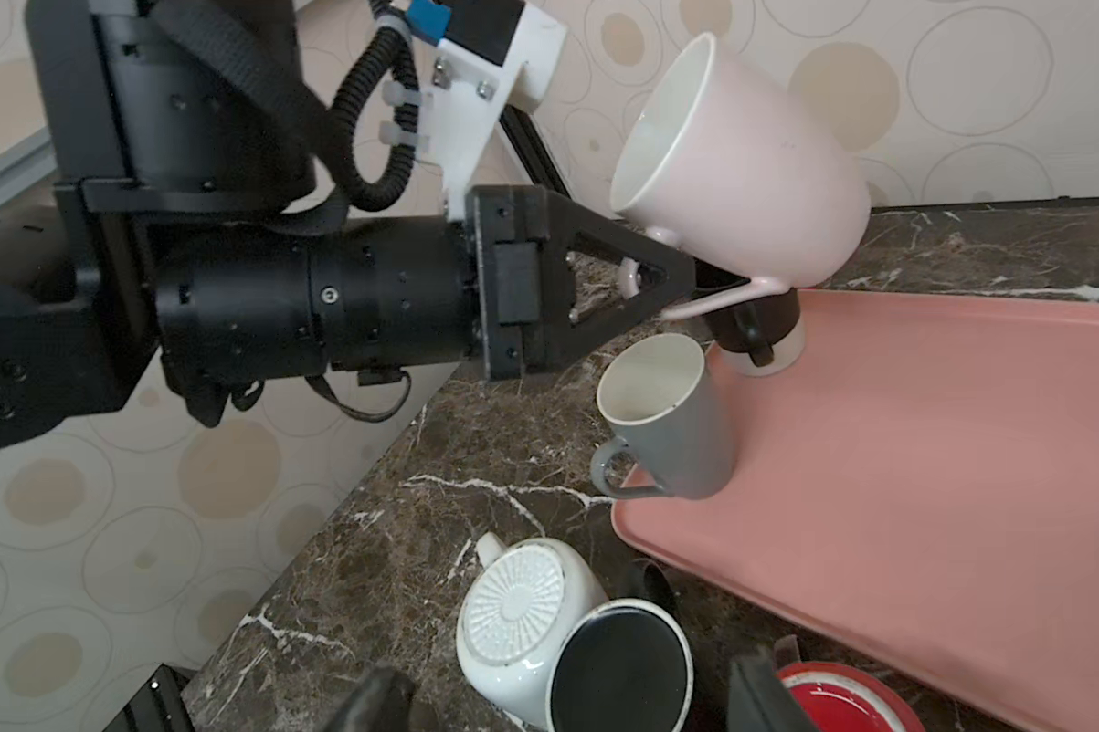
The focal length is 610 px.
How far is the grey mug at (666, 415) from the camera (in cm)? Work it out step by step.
Actual size ≈ 8.6 cm
Opposite edges: (601, 415), (726, 416)
Size in pixels = √((726 - 601)² + (416 - 415)²) = 125 px
Distance from the camera = focal length × actual size / size in pixels = 610 × 8.6 / 125 = 42.0 cm
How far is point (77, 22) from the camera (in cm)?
17.0
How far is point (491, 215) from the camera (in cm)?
21.1
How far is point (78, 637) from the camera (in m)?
0.599
